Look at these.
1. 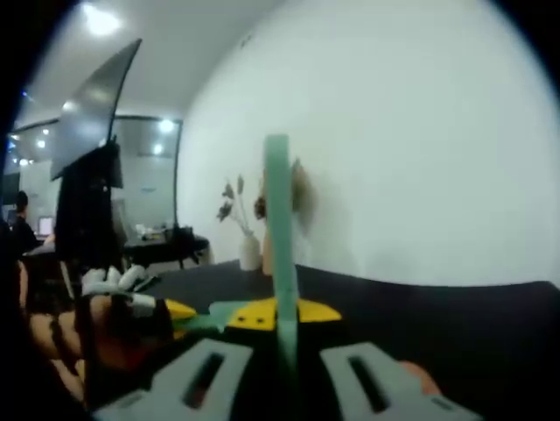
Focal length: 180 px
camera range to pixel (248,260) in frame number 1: 0.617 m.
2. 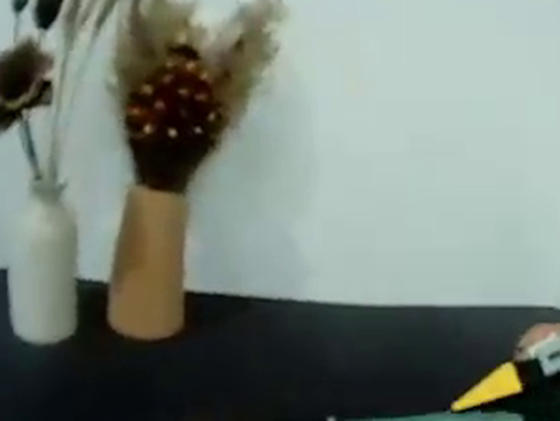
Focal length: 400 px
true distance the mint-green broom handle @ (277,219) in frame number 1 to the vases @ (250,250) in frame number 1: 0.574 m.
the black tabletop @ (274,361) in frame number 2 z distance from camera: 0.378 m.
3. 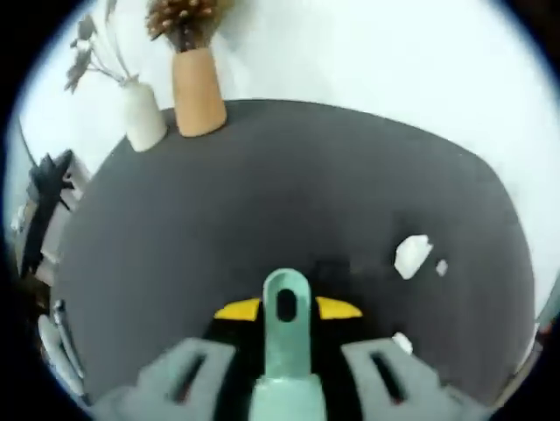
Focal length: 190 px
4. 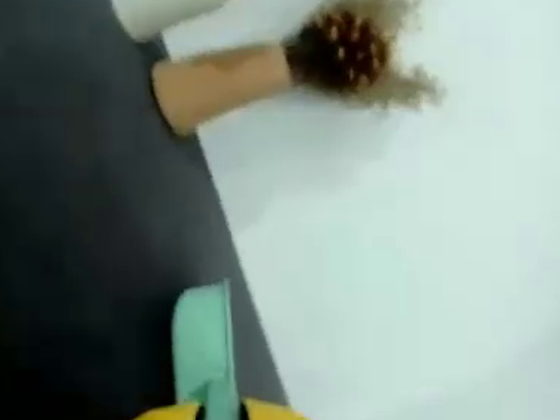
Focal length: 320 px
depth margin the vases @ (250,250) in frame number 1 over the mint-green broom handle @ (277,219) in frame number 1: 0.544 m.
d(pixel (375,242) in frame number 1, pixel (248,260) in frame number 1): 0.419 m.
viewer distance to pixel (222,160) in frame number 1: 1.088 m.
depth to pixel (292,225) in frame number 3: 0.173 m.
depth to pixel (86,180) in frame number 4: 0.142 m.
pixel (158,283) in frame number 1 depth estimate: 0.433 m.
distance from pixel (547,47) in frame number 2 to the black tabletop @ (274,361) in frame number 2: 0.777 m.
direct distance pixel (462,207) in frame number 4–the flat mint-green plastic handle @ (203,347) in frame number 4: 0.583 m.
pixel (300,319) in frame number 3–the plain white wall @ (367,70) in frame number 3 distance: 0.411 m.
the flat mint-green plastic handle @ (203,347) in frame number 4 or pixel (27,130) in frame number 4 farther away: The flat mint-green plastic handle @ (203,347) in frame number 4.
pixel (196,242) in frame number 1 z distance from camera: 1.210 m.
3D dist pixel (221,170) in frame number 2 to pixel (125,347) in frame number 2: 0.255 m.
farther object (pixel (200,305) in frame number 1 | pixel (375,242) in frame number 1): Pixel (375,242) in frame number 1.
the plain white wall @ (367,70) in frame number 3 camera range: 0.260 m.
